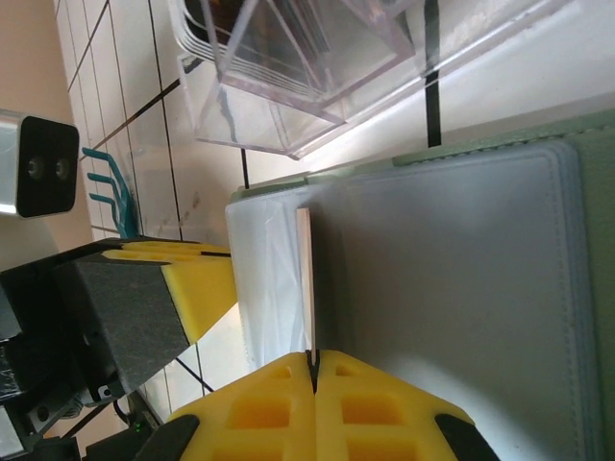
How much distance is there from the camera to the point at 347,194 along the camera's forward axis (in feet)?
0.375

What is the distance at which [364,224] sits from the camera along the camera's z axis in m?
0.111

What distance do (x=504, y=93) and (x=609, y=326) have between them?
0.051 meters

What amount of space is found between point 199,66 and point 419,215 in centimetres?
15.3

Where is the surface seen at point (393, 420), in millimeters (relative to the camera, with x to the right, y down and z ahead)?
(16, 34, 70)

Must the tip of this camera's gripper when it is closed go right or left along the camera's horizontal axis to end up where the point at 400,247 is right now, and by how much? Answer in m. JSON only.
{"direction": "right", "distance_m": 0.023}

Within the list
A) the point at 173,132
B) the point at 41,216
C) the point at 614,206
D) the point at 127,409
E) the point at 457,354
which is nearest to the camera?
the point at 614,206

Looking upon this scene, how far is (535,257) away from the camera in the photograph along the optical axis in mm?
77

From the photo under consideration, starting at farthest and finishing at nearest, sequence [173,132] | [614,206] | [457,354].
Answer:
[173,132] > [457,354] > [614,206]

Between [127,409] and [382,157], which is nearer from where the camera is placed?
[382,157]

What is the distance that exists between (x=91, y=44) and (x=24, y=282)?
0.341 meters

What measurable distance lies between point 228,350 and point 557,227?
0.192 meters

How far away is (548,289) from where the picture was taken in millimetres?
76

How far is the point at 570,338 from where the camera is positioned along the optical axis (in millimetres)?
74

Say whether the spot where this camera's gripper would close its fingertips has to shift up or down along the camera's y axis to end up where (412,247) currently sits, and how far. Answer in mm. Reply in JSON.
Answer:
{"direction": "up", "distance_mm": 31}

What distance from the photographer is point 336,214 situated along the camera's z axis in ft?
0.390

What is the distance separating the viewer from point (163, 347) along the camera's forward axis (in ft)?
0.508

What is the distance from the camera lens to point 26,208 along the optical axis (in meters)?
0.155

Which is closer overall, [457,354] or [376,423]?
[376,423]

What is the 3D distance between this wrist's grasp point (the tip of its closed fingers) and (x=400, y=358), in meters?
0.029

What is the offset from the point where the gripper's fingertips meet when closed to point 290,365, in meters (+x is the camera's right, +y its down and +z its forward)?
(-0.006, -0.006, -0.011)

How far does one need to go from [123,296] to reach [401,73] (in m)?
0.130

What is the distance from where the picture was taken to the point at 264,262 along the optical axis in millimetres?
148

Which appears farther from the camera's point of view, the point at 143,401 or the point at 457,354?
the point at 143,401

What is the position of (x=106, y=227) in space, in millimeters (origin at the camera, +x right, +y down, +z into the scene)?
(-258, -10, 484)

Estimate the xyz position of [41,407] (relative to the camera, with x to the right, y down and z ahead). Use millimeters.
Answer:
(-105, 69, 149)

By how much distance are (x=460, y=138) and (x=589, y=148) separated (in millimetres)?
26
